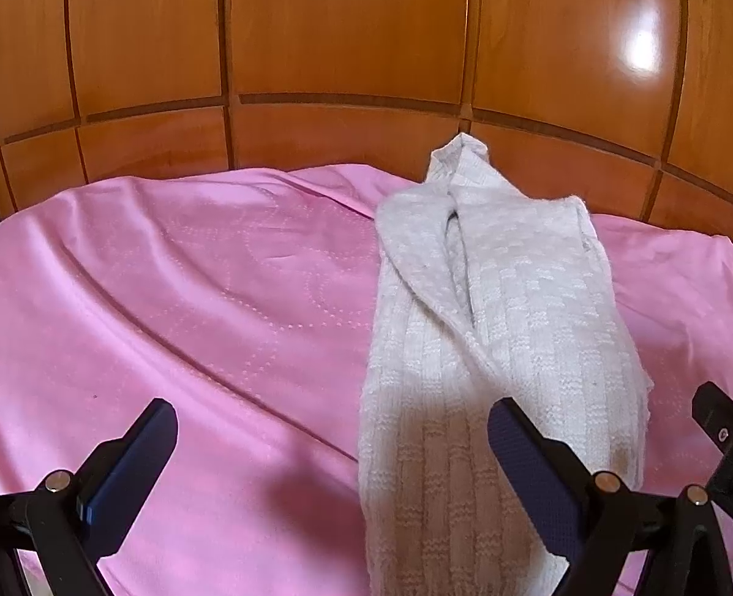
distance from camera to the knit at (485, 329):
27.5 cm
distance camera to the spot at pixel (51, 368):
24.7 cm
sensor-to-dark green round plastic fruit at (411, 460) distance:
Dark green round plastic fruit not visible
